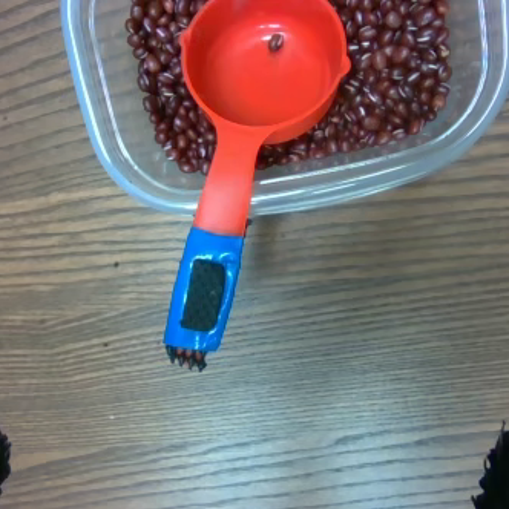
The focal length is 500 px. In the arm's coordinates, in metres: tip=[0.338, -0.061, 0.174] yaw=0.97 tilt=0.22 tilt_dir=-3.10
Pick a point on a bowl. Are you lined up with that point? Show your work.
Bowl: at (318, 183)
Spot straight below the gripper: (296, 254)
Offset right in the picture: about 0.010 m
Offset up in the picture: about 0.043 m
Picture right, in the arm's axes = (cos(yaw), sin(yaw)) = (cos(0.97), sin(0.97)) = (0.565, 0.825)
Picture up, in the arm's axes = (-sin(yaw), cos(yaw)) = (-0.825, 0.565)
Move = offset right * picture right + offset up * picture up = 0.010 * (0.565, 0.825) + 0.043 * (-0.825, 0.565) = (-0.030, 0.033) m
New position = tip + move = (0.338, -0.061) + (-0.030, 0.033) = (0.308, -0.028) m
Length of the move = sqrt((-0.030)^2 + 0.033^2) = 0.045 m
Lined up (within 0.02 m)? 0.045 >= 0.02, so no
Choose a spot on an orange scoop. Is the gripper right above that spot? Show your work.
Orange scoop: at (265, 63)
Spot straight below the gripper: (296, 254)
Offset right in the picture: about -0.012 m
Offset up in the picture: about 0.089 m
Picture right, in the arm's axes = (cos(yaw), sin(yaw)) = (cos(0.97), sin(0.97)) = (0.565, 0.825)
Picture up, in the arm's axes = (-sin(yaw), cos(yaw)) = (-0.825, 0.565)
Move = offset right * picture right + offset up * picture up = -0.012 * (0.565, 0.825) + 0.089 * (-0.825, 0.565) = (-0.080, 0.040) m
New position = tip + move = (0.338, -0.061) + (-0.080, 0.040) = (0.258, -0.021) m
Length of the move = sqrt((-0.080)^2 + 0.040^2) = 0.089 m
Lined up (within 0.02 m)? 0.089 >= 0.02, so no
